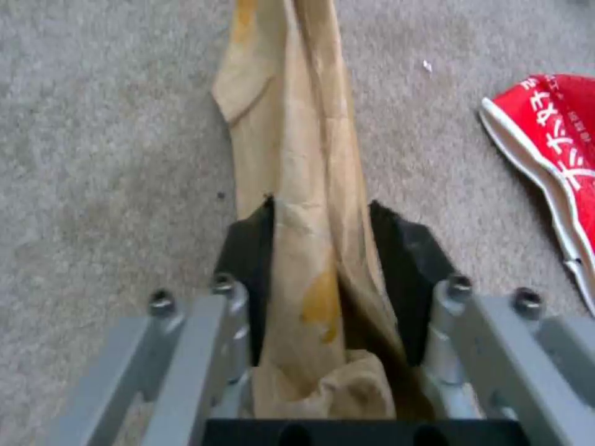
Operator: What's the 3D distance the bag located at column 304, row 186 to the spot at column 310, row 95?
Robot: 3.4 centimetres.
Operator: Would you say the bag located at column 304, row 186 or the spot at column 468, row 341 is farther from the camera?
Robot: The bag located at column 304, row 186.
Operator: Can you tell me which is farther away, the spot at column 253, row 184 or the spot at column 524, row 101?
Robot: The spot at column 524, row 101.
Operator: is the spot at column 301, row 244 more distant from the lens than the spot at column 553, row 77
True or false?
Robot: False.
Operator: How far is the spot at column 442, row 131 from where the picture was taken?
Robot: 20.3 centimetres.
